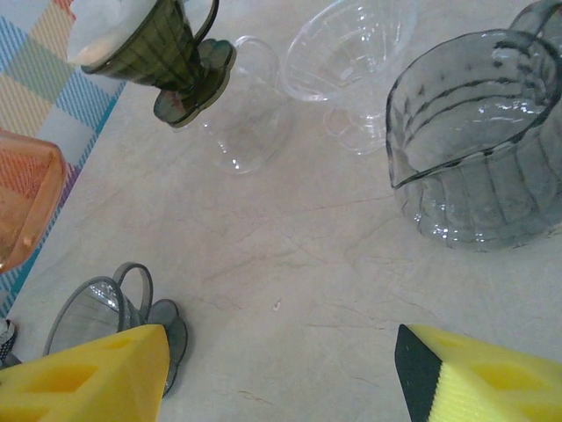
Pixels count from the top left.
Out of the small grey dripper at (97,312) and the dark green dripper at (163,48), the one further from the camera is the small grey dripper.
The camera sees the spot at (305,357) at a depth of 254mm.
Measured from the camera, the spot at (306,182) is 323mm away.
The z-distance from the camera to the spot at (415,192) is 207mm.
